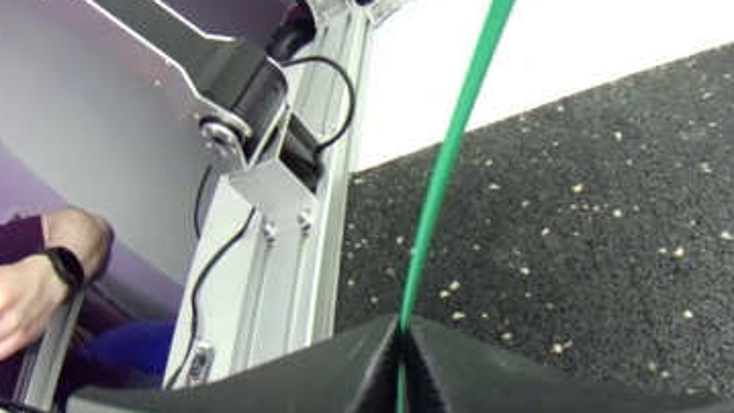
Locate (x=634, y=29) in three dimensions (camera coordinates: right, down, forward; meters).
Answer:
(0.247, -0.167, 0.360)

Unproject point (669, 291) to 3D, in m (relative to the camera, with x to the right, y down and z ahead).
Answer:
(0.166, 0.048, 0.215)

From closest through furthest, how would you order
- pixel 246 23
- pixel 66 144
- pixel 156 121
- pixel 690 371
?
pixel 690 371
pixel 66 144
pixel 156 121
pixel 246 23

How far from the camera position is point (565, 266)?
0.263 m

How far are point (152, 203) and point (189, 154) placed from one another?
273mm

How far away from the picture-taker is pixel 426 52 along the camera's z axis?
20.65 inches

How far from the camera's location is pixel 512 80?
40.7cm

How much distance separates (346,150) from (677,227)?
0.998 ft

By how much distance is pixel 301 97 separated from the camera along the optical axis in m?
0.544

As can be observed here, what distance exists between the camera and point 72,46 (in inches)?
49.69

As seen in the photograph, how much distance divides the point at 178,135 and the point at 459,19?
4.416 feet

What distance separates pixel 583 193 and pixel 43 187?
135.8 cm

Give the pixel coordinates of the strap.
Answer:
(459, 125)

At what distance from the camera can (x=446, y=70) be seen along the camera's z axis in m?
0.476

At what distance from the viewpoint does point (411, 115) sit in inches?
18.09

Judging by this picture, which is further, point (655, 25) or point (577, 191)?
point (655, 25)

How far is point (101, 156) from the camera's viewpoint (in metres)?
1.296

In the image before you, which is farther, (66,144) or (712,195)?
(66,144)
